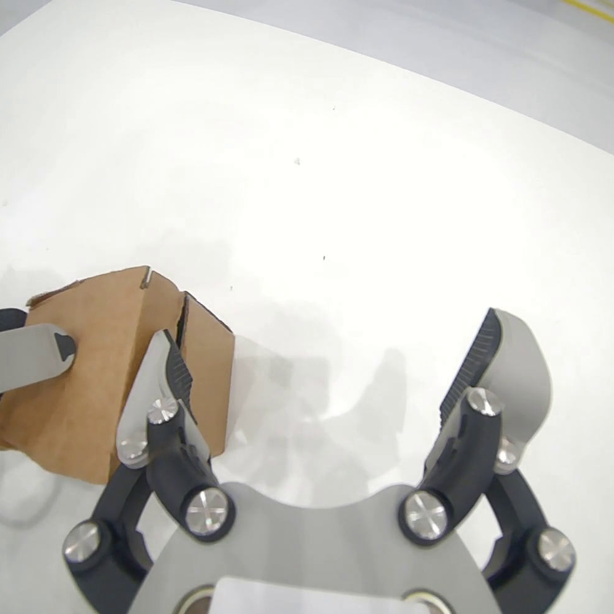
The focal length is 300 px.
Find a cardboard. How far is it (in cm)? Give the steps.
Position in the image: (63, 420)
Endpoints: (95, 482), (155, 272)
Apparent size = √((155 − 95)² + (482 − 272)²) = 218 px
Physical size ≈ 8.3 cm
Distance from the camera = focal length × physical size / apparent size = 300 × 8.3 / 218 = 11.4 cm
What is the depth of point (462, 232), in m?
0.253
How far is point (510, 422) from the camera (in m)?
0.075
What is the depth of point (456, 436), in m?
0.078
